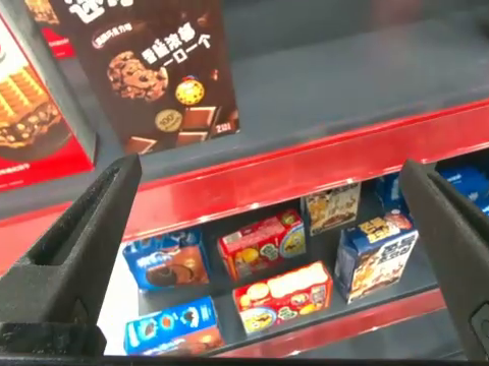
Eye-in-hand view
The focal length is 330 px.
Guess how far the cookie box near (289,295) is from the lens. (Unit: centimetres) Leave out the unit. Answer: 45.9
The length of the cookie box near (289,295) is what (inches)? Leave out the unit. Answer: 5.3
